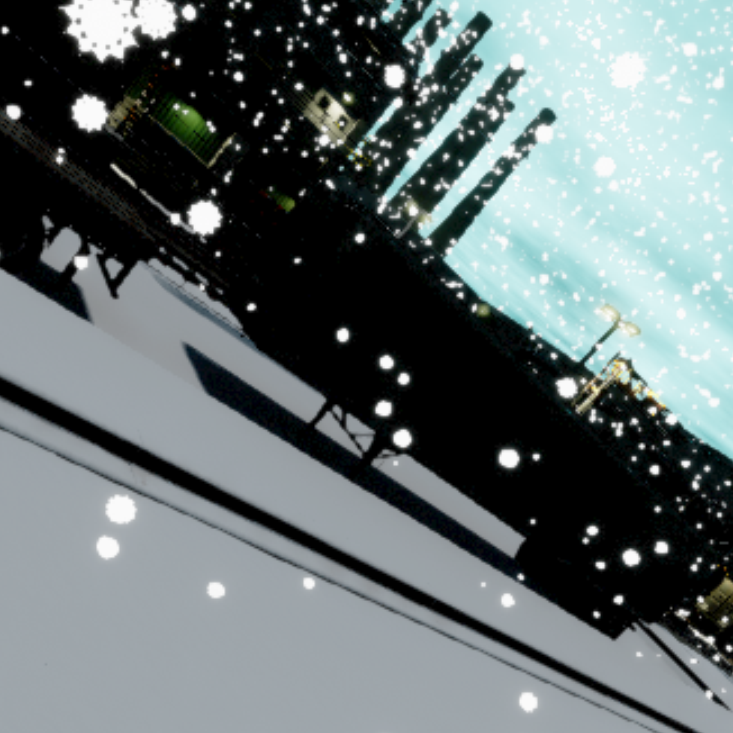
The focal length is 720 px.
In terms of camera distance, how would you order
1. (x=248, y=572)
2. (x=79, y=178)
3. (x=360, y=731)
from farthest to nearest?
(x=79, y=178) → (x=248, y=572) → (x=360, y=731)

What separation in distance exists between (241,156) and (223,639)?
30.9 meters

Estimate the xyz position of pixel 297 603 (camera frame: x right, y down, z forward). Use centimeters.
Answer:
(-70, 240, 707)

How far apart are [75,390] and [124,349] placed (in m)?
2.35

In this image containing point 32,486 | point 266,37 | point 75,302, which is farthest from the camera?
point 266,37

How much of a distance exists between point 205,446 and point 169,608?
3060 millimetres

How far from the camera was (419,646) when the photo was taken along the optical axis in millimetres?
8558

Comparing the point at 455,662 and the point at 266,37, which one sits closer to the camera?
the point at 455,662

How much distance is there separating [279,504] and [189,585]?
2453 millimetres

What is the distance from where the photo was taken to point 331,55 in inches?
1649

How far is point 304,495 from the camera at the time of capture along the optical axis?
370 inches

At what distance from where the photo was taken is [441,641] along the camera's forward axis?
9307mm

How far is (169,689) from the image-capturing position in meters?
4.48

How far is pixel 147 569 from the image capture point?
5.53m

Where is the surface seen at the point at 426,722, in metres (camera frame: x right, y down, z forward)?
(0.57, 3.50, 6.86)

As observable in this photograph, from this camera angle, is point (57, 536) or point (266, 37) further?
point (266, 37)

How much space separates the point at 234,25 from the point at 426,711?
39.0 meters

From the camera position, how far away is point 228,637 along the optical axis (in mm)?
5558

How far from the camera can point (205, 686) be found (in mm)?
4790

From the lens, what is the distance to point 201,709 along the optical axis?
456 cm

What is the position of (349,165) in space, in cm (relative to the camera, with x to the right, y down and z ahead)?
(-109, -1123, 4150)

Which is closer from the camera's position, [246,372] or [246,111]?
[246,372]

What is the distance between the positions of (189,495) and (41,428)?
5.54 feet
